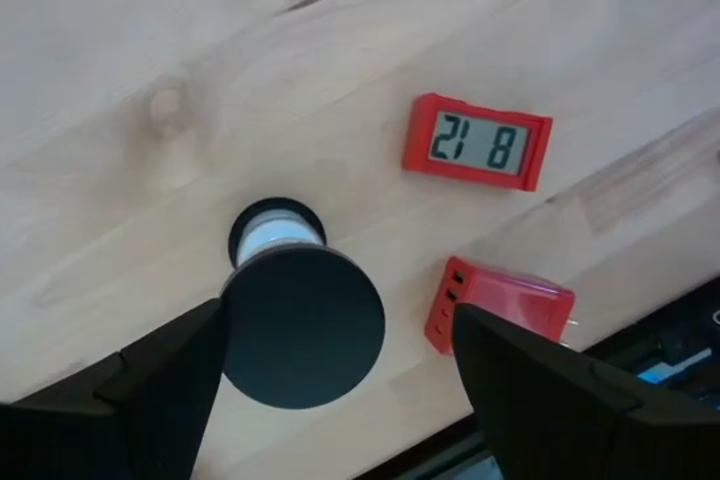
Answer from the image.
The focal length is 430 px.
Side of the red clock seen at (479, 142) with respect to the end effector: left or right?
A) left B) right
B)
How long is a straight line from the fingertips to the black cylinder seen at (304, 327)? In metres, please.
0.009 m
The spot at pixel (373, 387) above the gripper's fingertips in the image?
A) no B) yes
A)
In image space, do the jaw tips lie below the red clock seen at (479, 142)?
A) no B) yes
B)
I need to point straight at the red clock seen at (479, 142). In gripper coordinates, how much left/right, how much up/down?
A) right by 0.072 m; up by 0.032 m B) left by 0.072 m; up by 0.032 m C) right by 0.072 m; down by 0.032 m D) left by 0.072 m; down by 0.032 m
A)
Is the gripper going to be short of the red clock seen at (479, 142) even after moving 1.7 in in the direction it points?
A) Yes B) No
A)
